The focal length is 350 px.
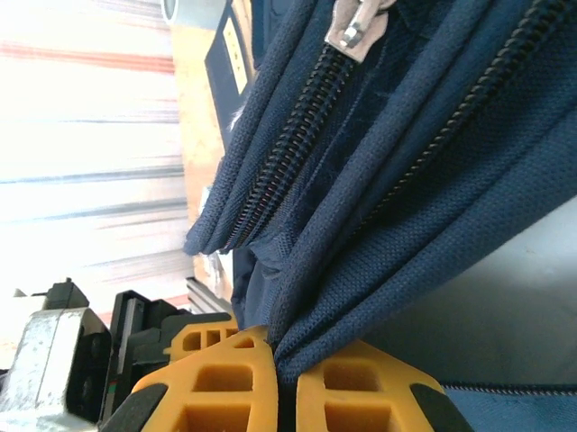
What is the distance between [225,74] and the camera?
48.7 centimetres

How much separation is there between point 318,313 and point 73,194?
2.418 feet

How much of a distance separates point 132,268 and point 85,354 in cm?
64.7

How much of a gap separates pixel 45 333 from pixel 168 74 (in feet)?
2.280

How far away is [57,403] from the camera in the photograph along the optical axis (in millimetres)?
128

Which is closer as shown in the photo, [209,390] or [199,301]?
[209,390]

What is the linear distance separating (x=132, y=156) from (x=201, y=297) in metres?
0.326

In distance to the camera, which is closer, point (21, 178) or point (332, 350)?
point (332, 350)

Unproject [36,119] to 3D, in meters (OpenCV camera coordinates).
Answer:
(-0.455, -0.173, 0.626)

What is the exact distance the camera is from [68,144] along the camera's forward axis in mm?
658

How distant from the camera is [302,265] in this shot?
0.234 feet

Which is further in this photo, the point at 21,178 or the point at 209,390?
the point at 21,178

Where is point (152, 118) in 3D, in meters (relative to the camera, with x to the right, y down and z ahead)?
(-0.285, -0.201, 0.728)

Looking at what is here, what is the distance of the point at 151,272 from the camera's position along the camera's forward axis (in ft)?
2.521

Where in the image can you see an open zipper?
[280,171]

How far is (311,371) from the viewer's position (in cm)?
6.8

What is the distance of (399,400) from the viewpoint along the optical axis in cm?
5.8

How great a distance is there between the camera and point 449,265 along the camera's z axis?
0.061 meters
